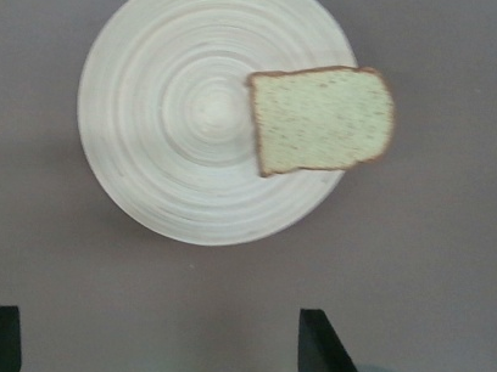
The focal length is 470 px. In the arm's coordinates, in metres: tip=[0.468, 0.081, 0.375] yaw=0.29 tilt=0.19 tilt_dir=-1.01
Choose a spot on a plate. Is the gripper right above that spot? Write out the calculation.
Plate: at (165, 111)
Spot straight below the gripper: (164, 106)
Error right in the image ≈ 0.000 m
Error up in the image ≈ -0.005 m
Image right, in the arm's axes = (cos(yaw), sin(yaw)) = (cos(0.29), sin(0.29)) = (0.958, 0.286)
Image up, in the arm's axes = (-sin(yaw), cos(yaw)) = (-0.286, 0.958)
Move = error right × image right + error up × image up = 0.000 × (0.958, 0.286) + (-0.005) × (-0.286, 0.958) = (0.001, -0.005) m
Target = tip + move = (0.468, 0.081) + (0.001, -0.005) = (0.469, 0.076) m
Distance to move = √(0.001² + (-0.005)²) = 0.005 m
Lined up (within 0.02 m)? 0.005 < 0.02, so yes
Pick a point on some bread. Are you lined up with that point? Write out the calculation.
Bread: at (322, 117)
Spot straight below the gripper: (164, 106)
Error right in the image ≈ 0.165 m
Error up in the image ≈ -0.009 m
Image right, in the arm's axes = (cos(yaw), sin(yaw)) = (cos(0.29), sin(0.29)) = (0.958, 0.286)
Image up, in the arm's axes = (-sin(yaw), cos(yaw)) = (-0.286, 0.958)
Move = error right × image right + error up × image up = 0.165 × (0.958, 0.286) + (-0.009) × (-0.286, 0.958) = (0.161, 0.039) m
Target = tip + move = (0.468, 0.081) + (0.161, 0.039) = (0.629, 0.120) m
Distance to move = √(0.161² + 0.039²) = 0.166 m
Lined up (within 0.02 m)? 0.166 ≥ 0.02, so no
